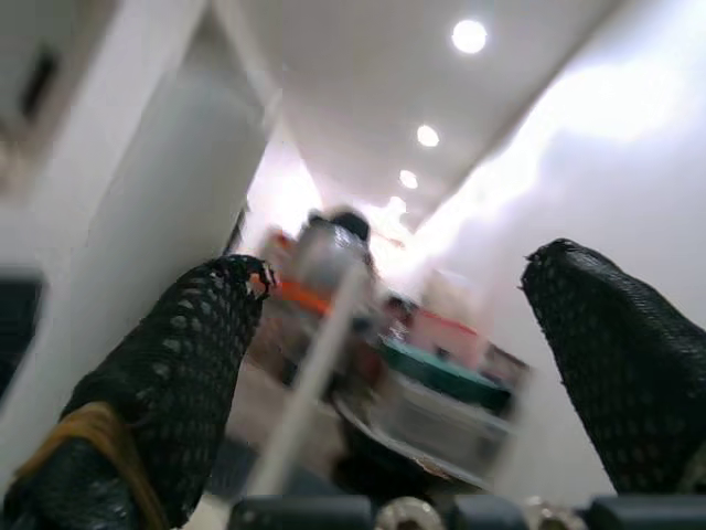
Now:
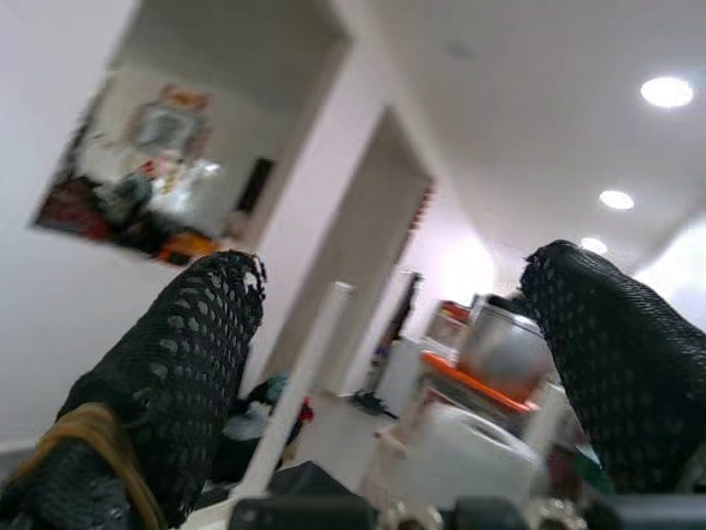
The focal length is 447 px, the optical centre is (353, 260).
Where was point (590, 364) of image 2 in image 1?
on the gripper
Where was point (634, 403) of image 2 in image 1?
on the gripper
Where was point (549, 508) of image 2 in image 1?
on the gripper
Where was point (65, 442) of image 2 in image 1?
on the gripper
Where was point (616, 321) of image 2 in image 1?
on the gripper
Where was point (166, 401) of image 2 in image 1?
on the gripper
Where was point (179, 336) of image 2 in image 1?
on the gripper
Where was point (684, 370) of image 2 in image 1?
on the gripper
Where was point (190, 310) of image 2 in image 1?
on the gripper
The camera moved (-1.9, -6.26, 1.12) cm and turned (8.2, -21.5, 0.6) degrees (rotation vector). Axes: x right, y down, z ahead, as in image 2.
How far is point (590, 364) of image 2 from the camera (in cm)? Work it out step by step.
In image 1: it moves with the camera, so can't triangulate
Depth: about 7.5 cm
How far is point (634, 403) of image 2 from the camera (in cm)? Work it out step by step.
In image 1: it moves with the camera, so can't triangulate
Depth: about 6.6 cm
